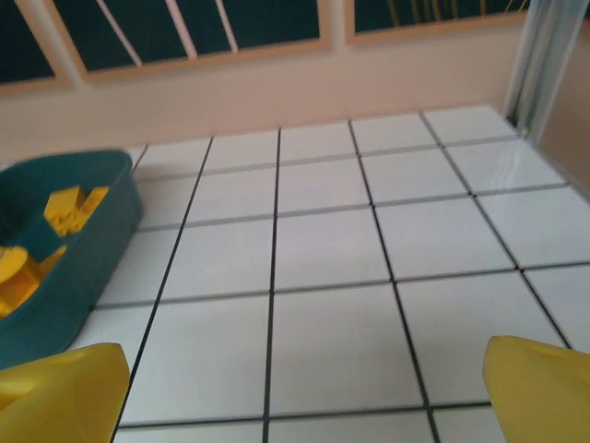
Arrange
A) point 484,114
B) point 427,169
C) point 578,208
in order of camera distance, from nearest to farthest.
point 578,208
point 427,169
point 484,114

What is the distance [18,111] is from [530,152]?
666mm

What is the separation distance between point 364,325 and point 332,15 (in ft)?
1.202

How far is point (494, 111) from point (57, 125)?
0.615 m

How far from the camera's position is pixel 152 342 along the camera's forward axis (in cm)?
28.1

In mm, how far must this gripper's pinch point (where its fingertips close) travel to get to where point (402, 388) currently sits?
169

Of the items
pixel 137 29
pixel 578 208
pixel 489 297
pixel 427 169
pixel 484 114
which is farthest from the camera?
pixel 484 114

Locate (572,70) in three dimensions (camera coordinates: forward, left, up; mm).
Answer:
(412, -318, 177)

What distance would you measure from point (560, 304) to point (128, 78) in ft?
1.743

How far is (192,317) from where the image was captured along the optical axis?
29.4cm

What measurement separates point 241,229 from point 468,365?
231 millimetres

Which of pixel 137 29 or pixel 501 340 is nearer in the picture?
pixel 501 340

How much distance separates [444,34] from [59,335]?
517 mm

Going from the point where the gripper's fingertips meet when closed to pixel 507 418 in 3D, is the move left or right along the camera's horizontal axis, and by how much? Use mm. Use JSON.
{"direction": "right", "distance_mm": 47}

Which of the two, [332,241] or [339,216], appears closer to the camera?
[332,241]

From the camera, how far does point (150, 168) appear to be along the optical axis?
48.7 centimetres

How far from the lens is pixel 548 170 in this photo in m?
0.380

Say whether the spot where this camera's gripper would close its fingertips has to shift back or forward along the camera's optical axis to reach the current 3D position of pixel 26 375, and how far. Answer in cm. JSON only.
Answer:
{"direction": "back", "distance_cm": 2.0}

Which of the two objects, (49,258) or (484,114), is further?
(484,114)

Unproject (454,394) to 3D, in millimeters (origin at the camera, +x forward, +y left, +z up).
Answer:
(224, -99, -105)

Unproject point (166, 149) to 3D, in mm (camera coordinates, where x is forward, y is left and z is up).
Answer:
(523, 185, 110)

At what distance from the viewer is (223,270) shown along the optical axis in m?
0.329

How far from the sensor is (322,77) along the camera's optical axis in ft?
1.581

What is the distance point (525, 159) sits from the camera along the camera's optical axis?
39.9cm

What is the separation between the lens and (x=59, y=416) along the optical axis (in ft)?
0.224

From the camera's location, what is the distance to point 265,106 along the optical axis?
1.663 ft

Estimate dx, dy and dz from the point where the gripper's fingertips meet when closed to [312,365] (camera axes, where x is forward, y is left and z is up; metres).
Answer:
(0.158, -0.011, -0.062)
